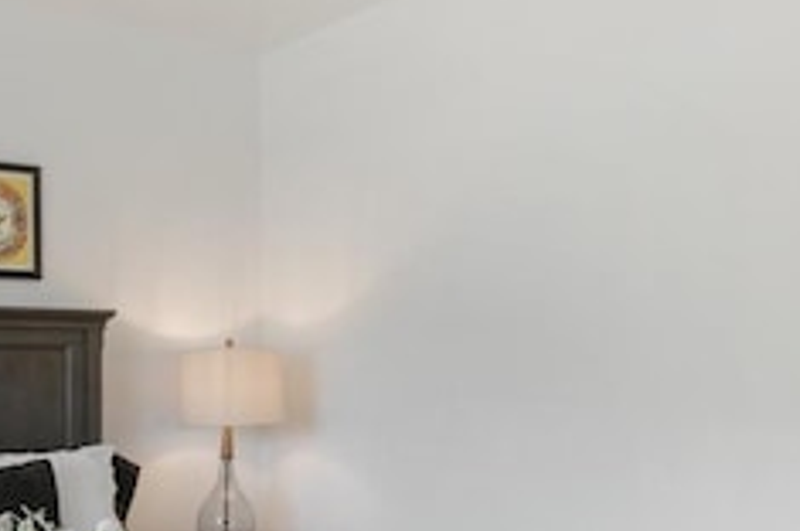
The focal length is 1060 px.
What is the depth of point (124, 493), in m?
3.54
